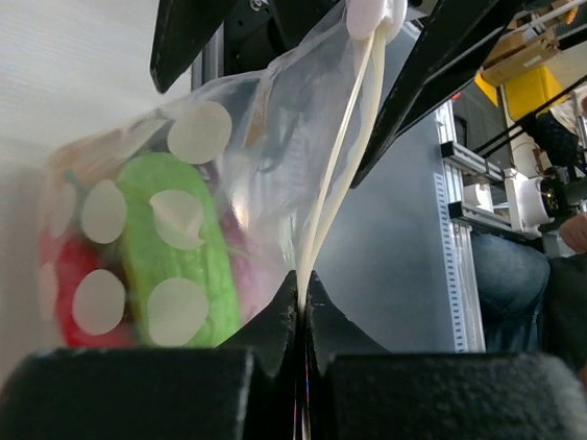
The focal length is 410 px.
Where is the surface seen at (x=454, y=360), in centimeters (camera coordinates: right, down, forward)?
(1.4, 1.2, 3.4)

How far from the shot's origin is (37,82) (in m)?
0.313

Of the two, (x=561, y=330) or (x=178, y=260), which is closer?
(x=178, y=260)

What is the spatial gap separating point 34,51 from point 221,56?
18.0 centimetres

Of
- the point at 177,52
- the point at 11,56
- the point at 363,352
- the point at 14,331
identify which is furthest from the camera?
the point at 11,56

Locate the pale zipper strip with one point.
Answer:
[328, 174]

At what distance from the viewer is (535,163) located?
3.488 metres

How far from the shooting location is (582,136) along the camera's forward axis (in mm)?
2024

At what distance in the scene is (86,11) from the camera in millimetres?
352

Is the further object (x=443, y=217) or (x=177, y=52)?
(x=443, y=217)

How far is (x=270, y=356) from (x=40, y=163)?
0.297 m

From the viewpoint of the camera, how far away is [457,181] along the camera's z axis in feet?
2.618

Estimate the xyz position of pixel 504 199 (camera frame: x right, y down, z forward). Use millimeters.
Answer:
(491, -48, 932)

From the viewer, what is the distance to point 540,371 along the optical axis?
0.033m

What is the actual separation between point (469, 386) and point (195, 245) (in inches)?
6.56

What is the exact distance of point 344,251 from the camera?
51.7 cm

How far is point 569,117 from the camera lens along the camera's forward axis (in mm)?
2143

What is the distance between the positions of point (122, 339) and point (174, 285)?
1.50 inches
